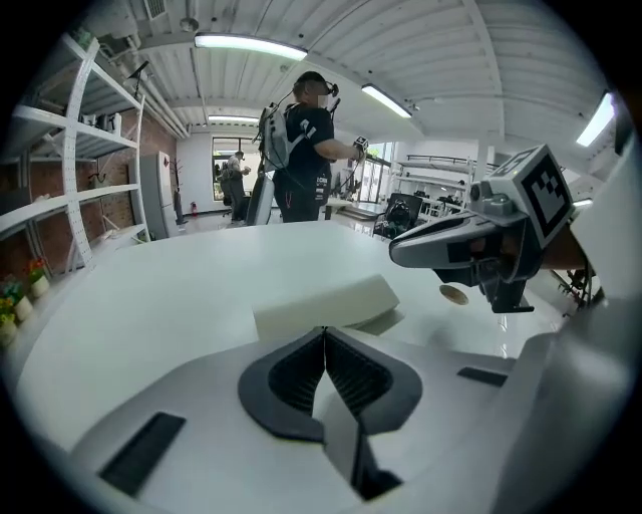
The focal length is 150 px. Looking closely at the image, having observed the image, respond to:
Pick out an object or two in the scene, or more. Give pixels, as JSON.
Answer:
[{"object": "case", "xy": [325, 307]}]

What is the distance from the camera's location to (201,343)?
12.3cm

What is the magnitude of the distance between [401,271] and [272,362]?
0.977 feet

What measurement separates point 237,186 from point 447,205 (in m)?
4.087

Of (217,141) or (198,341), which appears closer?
(198,341)

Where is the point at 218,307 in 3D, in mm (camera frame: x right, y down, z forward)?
(-137, 69, 173)

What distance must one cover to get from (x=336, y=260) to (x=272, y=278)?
5.48 inches

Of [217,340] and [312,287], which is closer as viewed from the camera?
[217,340]

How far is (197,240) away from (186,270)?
0.501 ft

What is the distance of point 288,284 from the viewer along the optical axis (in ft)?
0.770

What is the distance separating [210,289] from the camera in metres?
0.199

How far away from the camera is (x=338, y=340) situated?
0.082 meters

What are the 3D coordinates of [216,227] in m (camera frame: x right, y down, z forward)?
(-2.373, -0.645, 2.999)

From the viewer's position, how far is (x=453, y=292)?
227mm

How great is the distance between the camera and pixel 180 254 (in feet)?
0.885

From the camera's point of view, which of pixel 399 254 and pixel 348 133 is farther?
pixel 348 133

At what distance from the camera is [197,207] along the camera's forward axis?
12.457 ft

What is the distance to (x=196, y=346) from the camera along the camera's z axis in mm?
119
